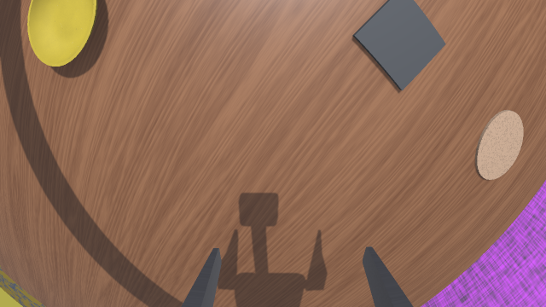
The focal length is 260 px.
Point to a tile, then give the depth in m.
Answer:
(400, 40), 0.180 m

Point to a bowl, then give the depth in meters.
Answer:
(60, 28), 0.169 meters

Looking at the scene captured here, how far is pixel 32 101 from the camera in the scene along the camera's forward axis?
20.2 centimetres

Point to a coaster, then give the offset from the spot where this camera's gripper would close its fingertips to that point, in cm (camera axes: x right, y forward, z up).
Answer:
(499, 145), offset (25.5, 8.8, 6.6)

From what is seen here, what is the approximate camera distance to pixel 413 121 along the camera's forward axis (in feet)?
0.708

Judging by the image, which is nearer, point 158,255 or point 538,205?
point 158,255

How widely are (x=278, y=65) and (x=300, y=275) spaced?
0.819 feet

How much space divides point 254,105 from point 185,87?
0.061m

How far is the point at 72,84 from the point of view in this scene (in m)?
0.198

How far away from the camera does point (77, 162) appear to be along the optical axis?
0.767ft

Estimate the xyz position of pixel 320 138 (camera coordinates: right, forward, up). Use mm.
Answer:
(42, 224, 13)

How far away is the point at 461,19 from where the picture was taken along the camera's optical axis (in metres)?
0.172

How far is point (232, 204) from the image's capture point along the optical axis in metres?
0.253

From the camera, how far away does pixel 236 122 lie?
0.217m

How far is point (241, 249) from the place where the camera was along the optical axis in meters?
0.280

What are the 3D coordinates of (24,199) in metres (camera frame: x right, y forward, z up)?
(-0.385, 0.262, -0.072)

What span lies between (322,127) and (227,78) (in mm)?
91

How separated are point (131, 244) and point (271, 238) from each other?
182mm

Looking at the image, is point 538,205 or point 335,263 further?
point 538,205

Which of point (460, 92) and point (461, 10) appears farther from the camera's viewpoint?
point (460, 92)
